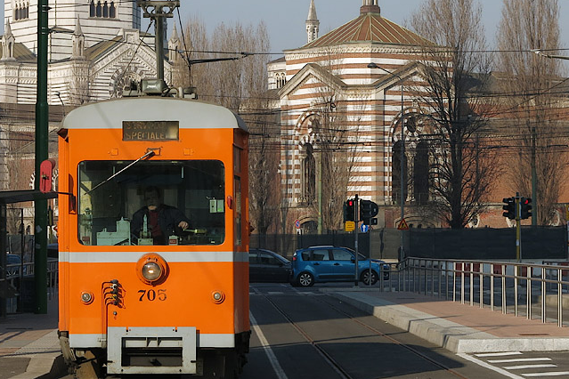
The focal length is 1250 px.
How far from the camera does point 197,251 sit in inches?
493

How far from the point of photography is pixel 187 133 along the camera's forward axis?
12626mm

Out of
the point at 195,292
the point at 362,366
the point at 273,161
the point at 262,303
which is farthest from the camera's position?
the point at 273,161

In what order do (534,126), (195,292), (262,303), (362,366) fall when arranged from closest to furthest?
(195,292) → (362,366) → (262,303) → (534,126)

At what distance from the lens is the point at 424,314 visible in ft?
78.0

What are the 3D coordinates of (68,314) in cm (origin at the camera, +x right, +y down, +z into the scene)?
(-220, 127, 1264)

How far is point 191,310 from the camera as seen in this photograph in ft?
41.0

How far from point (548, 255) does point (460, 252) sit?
14.5ft

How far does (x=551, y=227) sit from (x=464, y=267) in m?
36.6

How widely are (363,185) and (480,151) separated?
1271 centimetres

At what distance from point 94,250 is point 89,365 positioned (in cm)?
136

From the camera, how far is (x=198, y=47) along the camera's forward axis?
258ft

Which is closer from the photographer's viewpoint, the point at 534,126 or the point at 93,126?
the point at 93,126

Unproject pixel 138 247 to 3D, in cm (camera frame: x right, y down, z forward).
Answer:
(-147, 59, 1257)

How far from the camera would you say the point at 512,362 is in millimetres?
16256

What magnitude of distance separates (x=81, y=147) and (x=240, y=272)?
210 cm

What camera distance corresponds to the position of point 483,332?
19.3 m

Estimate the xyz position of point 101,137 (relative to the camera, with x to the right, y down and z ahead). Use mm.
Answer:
(-1866, -529, 12635)

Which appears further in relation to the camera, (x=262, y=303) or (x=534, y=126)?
(x=534, y=126)

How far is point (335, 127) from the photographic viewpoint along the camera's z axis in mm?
76180

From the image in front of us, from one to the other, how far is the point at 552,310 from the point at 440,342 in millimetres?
4704

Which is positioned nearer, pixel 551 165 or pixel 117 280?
pixel 117 280

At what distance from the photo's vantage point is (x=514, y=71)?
65285 mm
